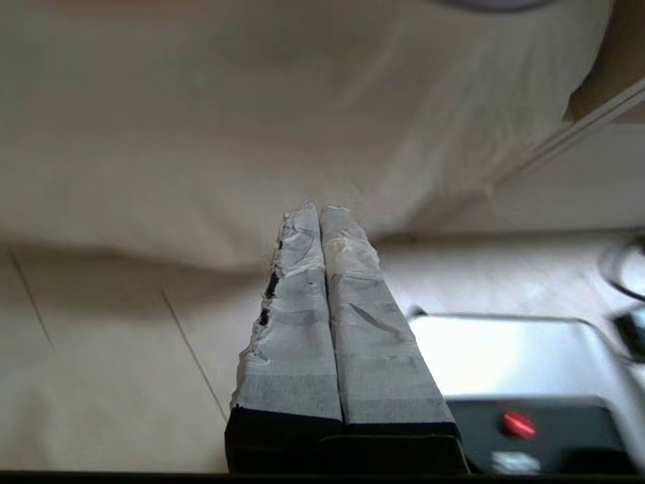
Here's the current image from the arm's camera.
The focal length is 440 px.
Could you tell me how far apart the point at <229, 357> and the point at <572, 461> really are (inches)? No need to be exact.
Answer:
18 in
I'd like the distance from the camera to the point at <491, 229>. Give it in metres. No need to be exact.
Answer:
0.79 m
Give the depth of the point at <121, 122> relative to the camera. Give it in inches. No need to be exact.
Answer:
12 in
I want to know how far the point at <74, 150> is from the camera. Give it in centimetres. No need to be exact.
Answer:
29 cm
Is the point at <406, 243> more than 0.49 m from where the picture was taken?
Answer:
yes
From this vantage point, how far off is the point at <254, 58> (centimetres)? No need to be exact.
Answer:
31 cm
